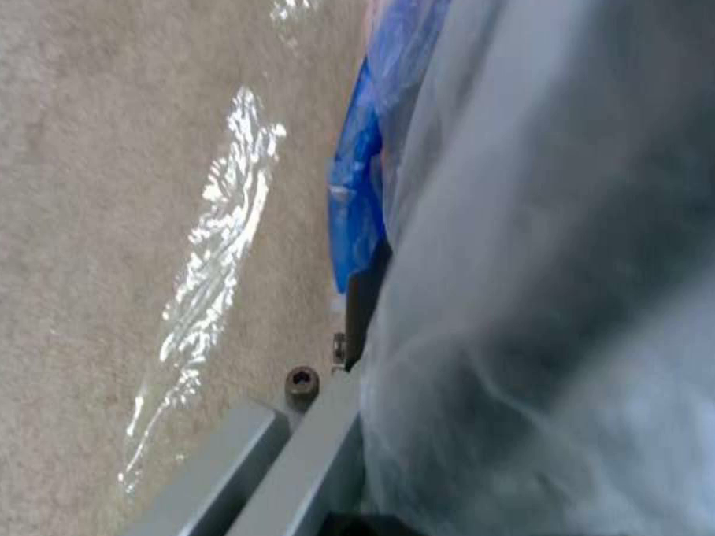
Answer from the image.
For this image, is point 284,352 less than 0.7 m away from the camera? yes
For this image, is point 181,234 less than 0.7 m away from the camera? yes
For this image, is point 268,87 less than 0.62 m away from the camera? yes
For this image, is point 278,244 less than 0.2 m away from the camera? no
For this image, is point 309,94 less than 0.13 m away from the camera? no
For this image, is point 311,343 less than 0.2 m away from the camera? no
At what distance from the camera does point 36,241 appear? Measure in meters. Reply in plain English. 0.264 m from the camera.
